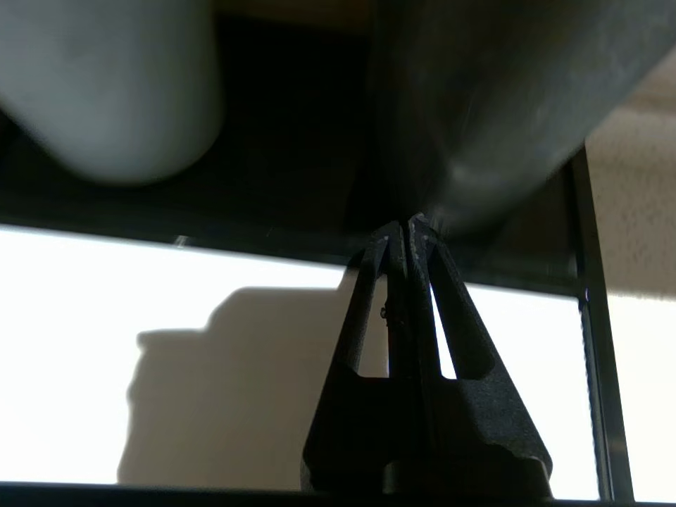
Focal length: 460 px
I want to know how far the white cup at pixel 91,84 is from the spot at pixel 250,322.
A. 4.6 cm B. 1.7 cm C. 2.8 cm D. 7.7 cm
D
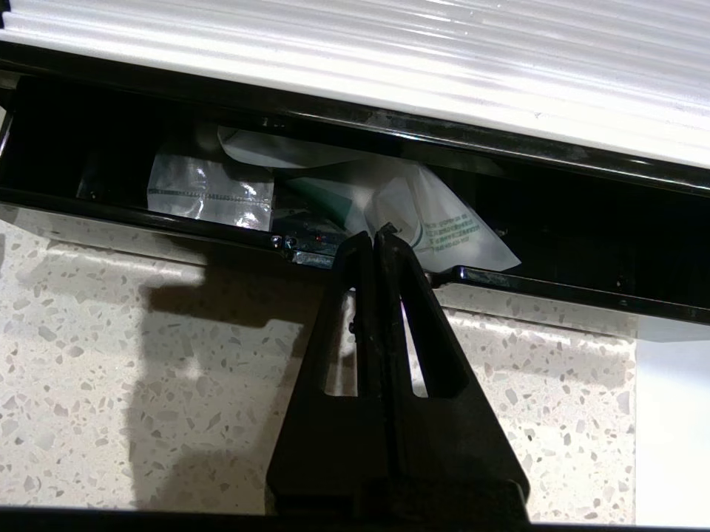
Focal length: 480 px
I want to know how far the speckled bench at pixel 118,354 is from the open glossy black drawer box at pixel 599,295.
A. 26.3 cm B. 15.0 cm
B
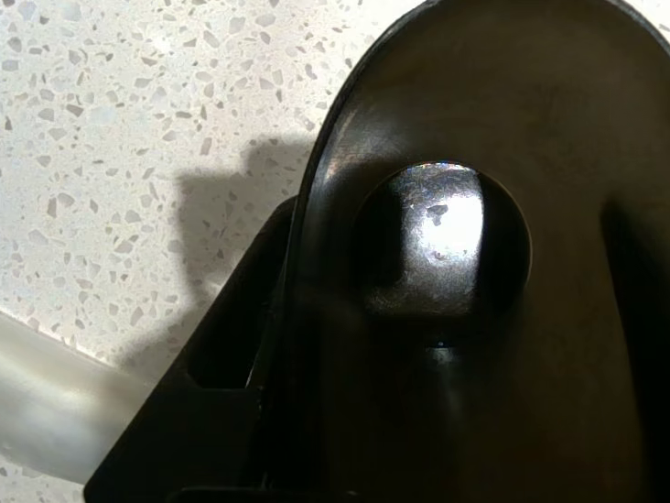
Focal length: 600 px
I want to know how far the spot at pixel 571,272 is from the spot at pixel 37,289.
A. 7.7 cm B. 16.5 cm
B
